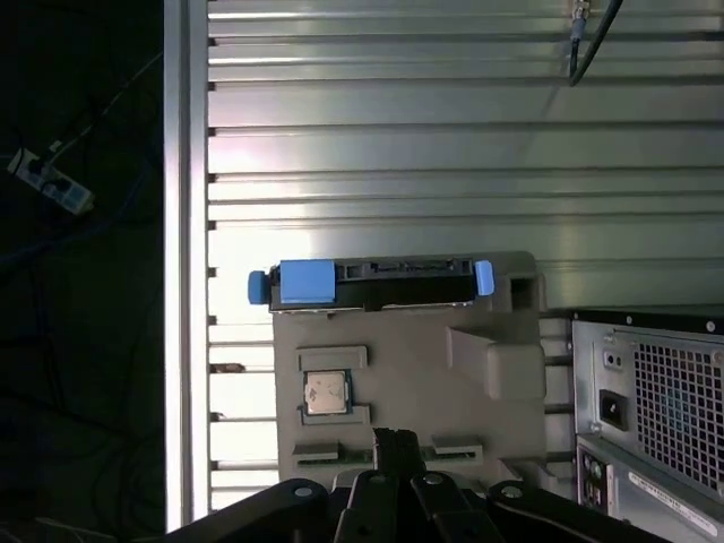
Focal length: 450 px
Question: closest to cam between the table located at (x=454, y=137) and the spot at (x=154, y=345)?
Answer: table located at (x=454, y=137)

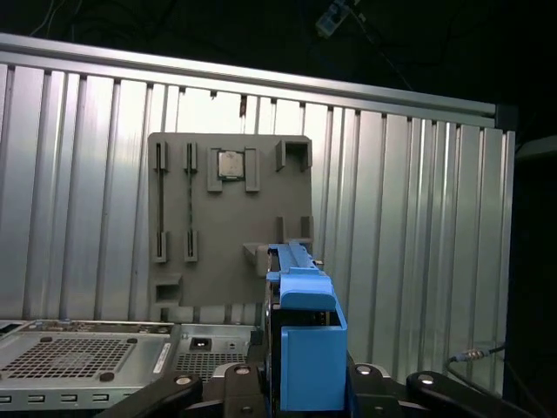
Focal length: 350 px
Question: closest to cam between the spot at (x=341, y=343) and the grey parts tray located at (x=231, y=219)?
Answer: spot at (x=341, y=343)

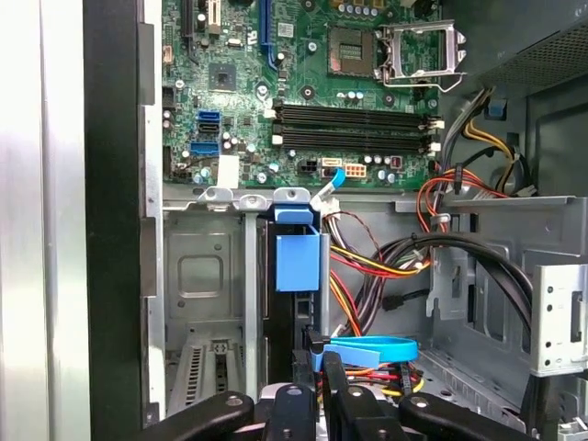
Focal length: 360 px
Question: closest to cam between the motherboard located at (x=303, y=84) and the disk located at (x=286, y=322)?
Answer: disk

